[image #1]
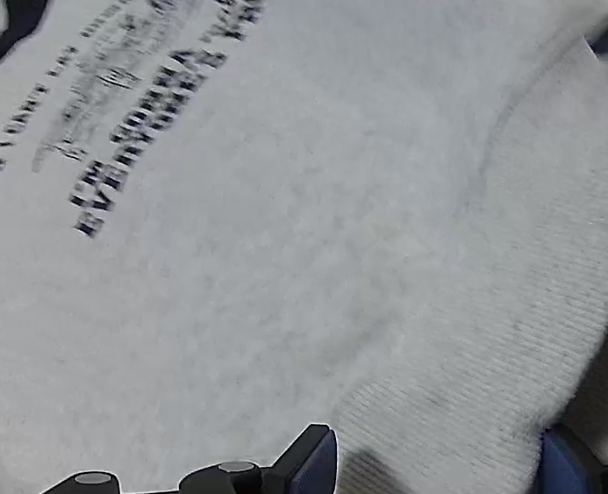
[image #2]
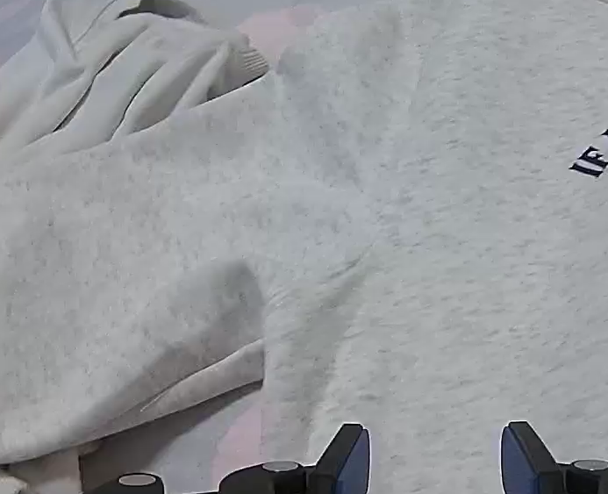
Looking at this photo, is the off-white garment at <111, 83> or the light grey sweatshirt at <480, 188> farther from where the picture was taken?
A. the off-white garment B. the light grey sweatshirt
A
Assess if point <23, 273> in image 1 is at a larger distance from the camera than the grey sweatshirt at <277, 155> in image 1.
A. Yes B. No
A
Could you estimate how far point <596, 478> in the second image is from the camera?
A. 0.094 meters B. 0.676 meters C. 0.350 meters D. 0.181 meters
A
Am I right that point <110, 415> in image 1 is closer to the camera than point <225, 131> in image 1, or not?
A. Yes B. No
A
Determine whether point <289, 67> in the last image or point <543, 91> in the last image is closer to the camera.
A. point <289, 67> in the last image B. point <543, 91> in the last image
B
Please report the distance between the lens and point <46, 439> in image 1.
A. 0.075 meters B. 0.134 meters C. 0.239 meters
C
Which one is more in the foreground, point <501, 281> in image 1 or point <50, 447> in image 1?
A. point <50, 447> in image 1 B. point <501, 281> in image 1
B
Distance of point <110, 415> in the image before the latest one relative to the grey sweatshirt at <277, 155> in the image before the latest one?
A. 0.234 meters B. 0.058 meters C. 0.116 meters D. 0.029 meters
C
